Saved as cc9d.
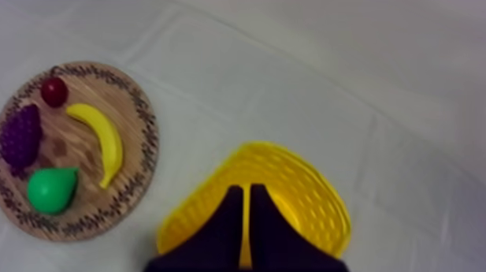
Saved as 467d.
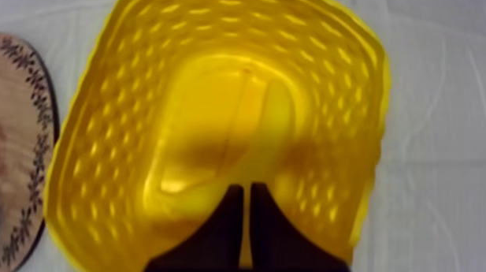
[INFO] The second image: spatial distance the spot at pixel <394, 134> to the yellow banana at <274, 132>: 5 inches
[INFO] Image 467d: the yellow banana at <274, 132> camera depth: 10 inches
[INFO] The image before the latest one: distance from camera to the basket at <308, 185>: 16 inches
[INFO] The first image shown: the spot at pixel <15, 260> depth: 13 inches
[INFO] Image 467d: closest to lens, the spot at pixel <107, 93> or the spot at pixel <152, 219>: the spot at pixel <107, 93>
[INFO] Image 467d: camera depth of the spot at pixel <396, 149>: 11 inches
